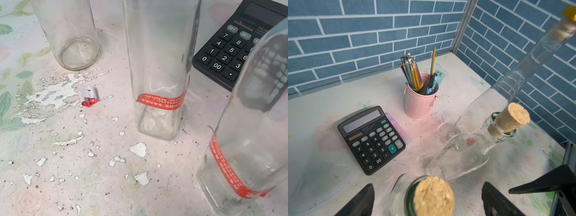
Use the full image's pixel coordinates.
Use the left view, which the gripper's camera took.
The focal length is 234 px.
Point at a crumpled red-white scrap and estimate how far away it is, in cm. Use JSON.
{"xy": [88, 99], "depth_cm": 34.8}
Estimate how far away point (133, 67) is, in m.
0.221
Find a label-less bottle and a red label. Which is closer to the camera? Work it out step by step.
Label-less bottle: pixel (60, 2), depth ≈ 29.8 cm
Red label: pixel (161, 102), depth ≈ 24.3 cm
Comparison: 24.3 < 29.8
Closer to the camera: red label
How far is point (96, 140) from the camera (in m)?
0.313
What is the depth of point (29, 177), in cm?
29.4
